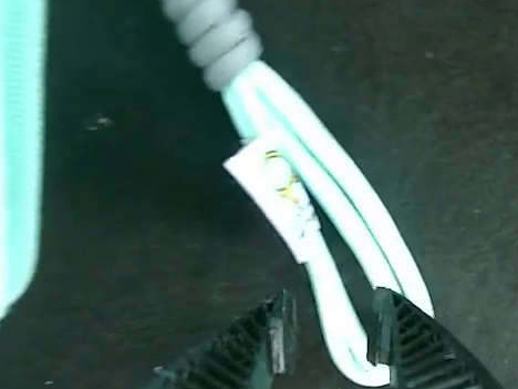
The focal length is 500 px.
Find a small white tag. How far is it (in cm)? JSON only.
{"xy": [260, 170], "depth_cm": 12.7}
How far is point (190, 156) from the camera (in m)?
0.14
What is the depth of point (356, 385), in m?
0.17
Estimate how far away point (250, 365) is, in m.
0.10
